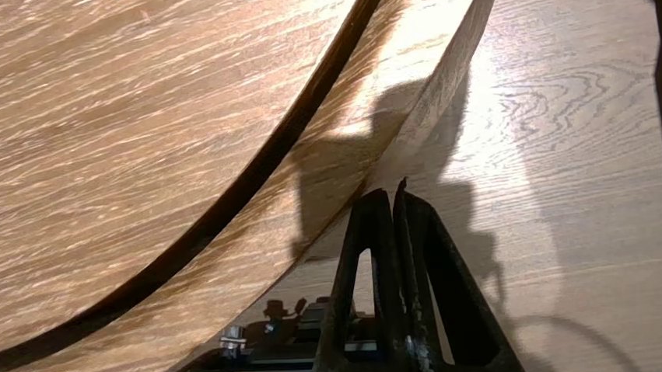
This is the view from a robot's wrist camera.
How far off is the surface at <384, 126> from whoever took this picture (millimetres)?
Approx. 90 millimetres.
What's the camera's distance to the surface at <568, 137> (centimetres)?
Approx. 59.6 centimetres.
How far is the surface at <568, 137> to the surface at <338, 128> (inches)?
Approx. 22.8 inches.
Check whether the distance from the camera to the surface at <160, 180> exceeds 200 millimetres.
Nope.
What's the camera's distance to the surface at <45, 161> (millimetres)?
Approx. 110 millimetres.
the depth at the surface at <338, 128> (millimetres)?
Approx. 93 millimetres.
